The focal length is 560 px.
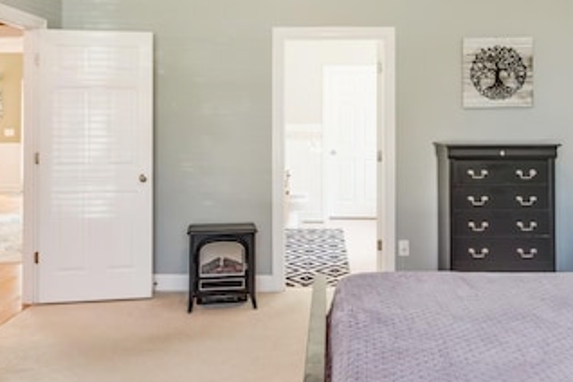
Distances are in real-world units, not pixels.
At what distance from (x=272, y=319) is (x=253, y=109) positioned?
1575mm

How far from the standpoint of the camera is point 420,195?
435 cm

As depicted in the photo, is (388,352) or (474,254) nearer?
(388,352)

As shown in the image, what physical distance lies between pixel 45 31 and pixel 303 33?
73.2 inches

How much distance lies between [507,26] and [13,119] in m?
8.12

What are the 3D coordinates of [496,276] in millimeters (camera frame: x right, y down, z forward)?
(905, 364, 2361)

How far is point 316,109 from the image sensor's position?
285 inches

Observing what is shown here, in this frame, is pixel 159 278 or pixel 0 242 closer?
pixel 159 278

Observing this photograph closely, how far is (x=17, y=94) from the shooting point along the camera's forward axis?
946cm

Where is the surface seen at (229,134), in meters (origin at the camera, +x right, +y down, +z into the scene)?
(-0.43, -0.46, 4.42)

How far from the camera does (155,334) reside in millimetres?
3752

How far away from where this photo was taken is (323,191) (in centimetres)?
727

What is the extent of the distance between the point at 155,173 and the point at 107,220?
48cm

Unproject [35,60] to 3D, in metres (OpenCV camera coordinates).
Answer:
(-1.79, -0.96, 4.15)

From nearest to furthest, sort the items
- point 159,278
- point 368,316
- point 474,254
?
point 368,316 < point 474,254 < point 159,278

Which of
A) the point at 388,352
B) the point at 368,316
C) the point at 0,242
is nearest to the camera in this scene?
the point at 388,352

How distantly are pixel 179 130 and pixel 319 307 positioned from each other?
2.64 meters

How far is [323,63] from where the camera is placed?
720cm

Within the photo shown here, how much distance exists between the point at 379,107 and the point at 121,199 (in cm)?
206

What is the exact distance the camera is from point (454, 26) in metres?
4.11

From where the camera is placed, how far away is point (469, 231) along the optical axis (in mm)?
3731

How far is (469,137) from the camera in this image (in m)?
4.21

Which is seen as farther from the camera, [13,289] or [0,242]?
[0,242]
